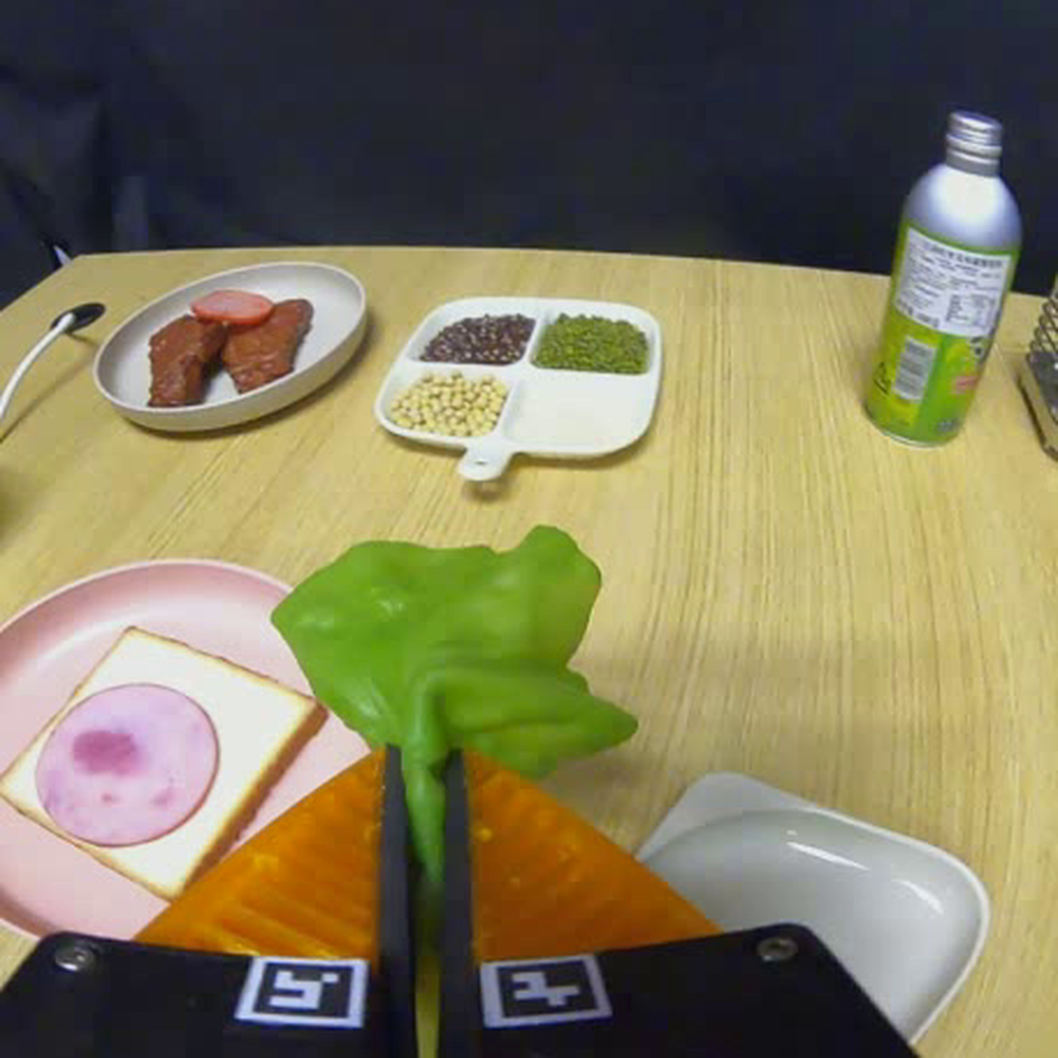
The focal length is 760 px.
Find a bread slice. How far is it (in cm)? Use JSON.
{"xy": [258, 711], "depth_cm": 27.1}
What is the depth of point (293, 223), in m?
0.90
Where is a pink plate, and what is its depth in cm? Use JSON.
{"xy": [196, 599], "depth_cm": 33.2}
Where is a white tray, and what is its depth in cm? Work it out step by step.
Location: (578, 414)
Opposite edges: (377, 389), (657, 389)
Apparent size = 657 - 377 = 280 px
Actual size: about 16.5 cm
Distance = focal length * actual size / apparent size = 760 * 16.5 / 280 = 44.8 cm
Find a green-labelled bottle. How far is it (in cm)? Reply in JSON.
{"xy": [959, 240], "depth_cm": 28.1}
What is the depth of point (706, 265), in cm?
56.8
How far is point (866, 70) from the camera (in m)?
0.46
